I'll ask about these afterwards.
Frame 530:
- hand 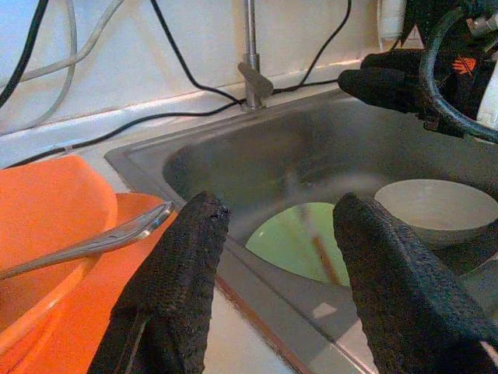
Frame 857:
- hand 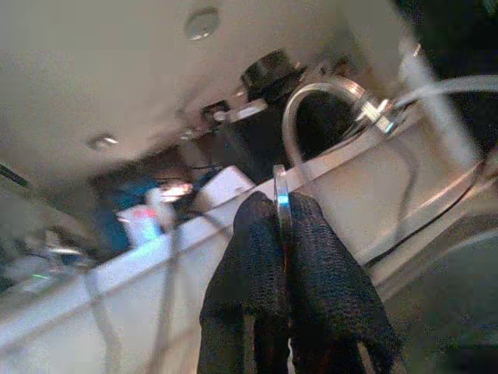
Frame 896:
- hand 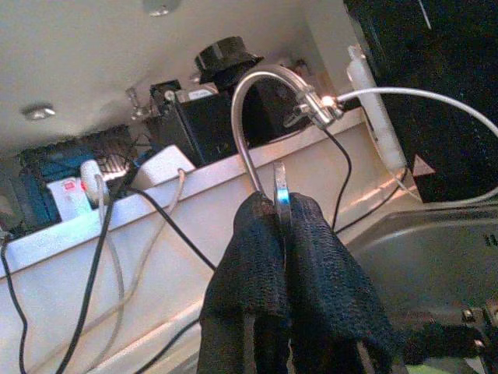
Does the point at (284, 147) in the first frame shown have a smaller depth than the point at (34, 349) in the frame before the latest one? No.
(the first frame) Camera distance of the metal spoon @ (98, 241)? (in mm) 124 mm.
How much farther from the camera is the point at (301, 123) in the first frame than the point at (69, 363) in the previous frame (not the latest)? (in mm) 139 mm.
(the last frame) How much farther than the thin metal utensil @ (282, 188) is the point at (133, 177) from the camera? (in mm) 417 mm.
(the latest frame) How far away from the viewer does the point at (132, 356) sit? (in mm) 446 mm.
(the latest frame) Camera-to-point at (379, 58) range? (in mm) 595 mm.
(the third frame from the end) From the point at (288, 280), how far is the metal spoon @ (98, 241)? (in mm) 116 mm.
